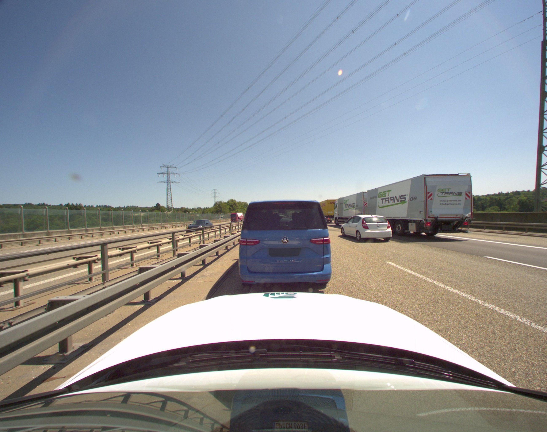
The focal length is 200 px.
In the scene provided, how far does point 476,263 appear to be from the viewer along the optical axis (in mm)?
5960

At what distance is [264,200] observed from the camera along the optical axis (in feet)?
14.4

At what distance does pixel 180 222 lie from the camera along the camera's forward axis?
48732 millimetres

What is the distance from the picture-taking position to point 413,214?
12.3 meters

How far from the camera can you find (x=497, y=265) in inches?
226

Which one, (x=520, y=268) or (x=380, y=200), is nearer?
(x=520, y=268)

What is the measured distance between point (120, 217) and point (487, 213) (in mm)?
43399

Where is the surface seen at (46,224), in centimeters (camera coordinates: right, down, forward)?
(-2343, 97, 2078)

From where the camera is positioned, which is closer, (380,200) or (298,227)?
(298,227)

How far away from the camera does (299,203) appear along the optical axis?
399 centimetres

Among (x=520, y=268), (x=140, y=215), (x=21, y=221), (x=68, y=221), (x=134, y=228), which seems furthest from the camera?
(x=140, y=215)

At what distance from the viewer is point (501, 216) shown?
51.1 feet

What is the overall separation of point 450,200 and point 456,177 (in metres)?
1.28

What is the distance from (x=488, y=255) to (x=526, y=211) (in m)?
12.0

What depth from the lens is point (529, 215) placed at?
13795mm

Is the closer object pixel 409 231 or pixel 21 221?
pixel 409 231

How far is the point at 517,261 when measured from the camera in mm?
6114

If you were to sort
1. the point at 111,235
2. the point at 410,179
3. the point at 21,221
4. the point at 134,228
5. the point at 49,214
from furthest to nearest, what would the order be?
the point at 134,228 → the point at 111,235 → the point at 49,214 → the point at 21,221 → the point at 410,179

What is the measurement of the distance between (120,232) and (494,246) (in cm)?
3907

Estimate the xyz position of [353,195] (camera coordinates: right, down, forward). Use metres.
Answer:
(8.22, -2.09, 22.02)

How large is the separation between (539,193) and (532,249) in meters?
35.4

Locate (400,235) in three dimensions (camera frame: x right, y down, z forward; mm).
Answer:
(8283, 1391, 13820)

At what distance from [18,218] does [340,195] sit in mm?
32958
